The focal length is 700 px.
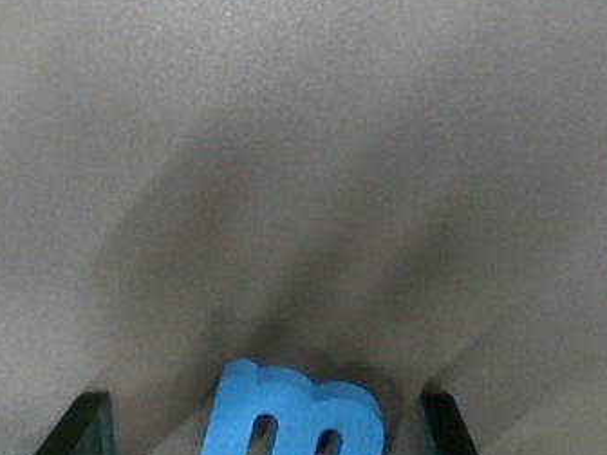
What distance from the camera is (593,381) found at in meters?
0.152

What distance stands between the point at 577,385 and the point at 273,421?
0.066 m

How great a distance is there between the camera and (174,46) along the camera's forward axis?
135 millimetres

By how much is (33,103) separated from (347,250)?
7.0 centimetres

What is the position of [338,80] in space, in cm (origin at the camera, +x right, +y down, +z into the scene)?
(0.7, -2.9, 13.7)

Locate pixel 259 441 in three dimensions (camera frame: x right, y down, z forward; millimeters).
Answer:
(-10, 46, 155)

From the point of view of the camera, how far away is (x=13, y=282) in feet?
0.479

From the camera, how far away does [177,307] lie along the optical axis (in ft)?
0.484

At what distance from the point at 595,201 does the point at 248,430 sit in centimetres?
8.5

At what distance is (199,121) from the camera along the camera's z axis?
0.455 ft

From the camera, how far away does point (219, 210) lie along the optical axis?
0.143 m

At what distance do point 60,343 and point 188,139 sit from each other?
51 mm

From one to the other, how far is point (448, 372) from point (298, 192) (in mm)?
50

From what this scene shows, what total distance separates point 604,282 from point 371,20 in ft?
0.240

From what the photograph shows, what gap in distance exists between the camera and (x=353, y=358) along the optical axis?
0.151 metres

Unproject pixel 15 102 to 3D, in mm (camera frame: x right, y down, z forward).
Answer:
(-57, -25, 137)

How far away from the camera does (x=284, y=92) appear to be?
0.137 m

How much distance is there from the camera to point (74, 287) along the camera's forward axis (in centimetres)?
14.6
